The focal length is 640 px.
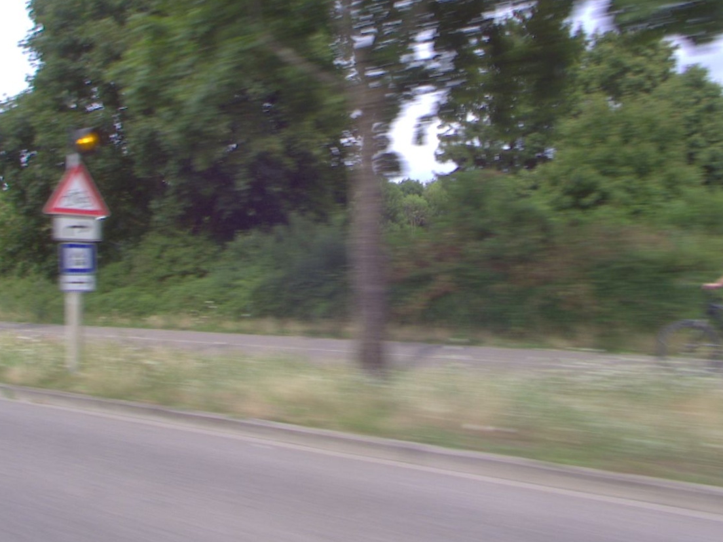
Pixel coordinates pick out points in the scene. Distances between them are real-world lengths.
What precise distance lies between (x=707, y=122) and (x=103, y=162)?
23617 mm

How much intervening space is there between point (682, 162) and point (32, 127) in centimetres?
2073

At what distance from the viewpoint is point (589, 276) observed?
12183mm

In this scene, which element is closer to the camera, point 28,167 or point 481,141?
point 28,167

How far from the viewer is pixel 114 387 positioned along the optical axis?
7.79m

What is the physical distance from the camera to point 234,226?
22.3 meters

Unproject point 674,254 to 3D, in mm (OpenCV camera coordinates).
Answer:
(5557, -270, 11686)

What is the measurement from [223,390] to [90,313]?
12568mm

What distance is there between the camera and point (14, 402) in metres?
7.90

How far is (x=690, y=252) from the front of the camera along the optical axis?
11709 millimetres

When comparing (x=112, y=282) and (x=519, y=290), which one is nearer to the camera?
(x=519, y=290)

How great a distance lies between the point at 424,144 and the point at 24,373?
7340 mm

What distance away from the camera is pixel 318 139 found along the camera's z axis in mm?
17622

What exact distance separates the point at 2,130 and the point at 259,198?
756 centimetres

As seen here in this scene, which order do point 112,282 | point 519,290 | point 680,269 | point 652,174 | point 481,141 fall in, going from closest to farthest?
point 680,269 < point 519,290 < point 112,282 < point 652,174 < point 481,141

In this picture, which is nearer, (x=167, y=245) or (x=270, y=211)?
(x=167, y=245)

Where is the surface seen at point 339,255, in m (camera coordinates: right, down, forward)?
(-0.55, -0.35, 15.65)

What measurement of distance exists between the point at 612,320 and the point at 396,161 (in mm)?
4643

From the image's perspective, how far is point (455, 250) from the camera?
14.7 m

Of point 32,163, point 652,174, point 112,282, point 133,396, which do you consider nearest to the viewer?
point 133,396

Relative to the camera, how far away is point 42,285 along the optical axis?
23786mm

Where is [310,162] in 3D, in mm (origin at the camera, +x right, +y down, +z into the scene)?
(-1438, -2917, 17950)

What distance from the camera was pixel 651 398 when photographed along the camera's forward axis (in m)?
6.55
